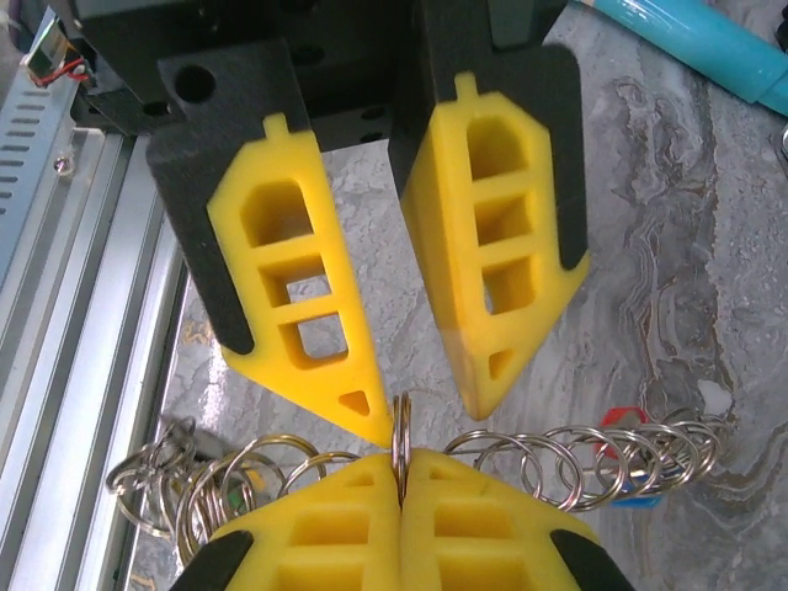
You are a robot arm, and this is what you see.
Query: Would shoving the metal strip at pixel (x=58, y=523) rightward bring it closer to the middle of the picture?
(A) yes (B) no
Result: A
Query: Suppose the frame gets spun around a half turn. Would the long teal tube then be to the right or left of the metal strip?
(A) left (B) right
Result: A
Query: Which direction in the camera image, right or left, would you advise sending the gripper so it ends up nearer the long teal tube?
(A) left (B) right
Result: B
